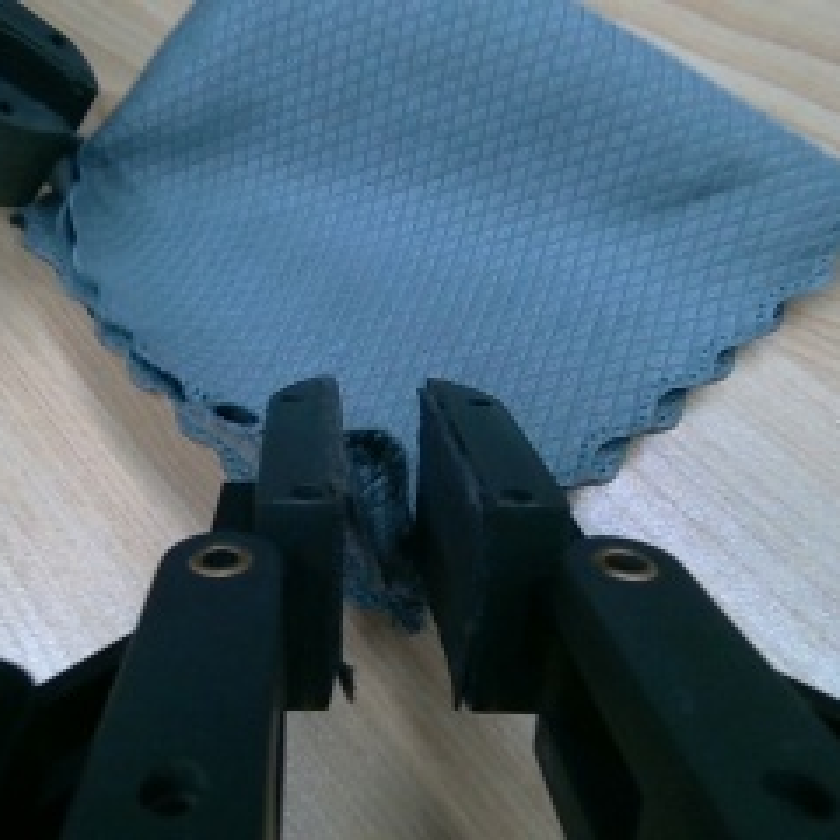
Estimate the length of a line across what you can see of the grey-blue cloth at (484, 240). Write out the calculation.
Physical size ≈ 14.9 cm
Opposite edges: (29, 226), (837, 251)
Size in the image = √((837 - 29)² + (251 - 226)²) = 808 px
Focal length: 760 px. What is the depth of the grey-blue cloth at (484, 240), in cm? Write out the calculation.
Distance from the camera = focal length · physical size / size in the image = 760 · 14.9 / 808 = 14.0 cm
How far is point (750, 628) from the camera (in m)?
0.106
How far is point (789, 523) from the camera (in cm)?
11.2
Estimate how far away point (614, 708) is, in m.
0.056
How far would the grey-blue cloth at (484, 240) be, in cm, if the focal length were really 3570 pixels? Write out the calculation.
Distance from the camera = focal length · physical size / size in the image = 3570 · 14.9 / 808 = 65.8 cm
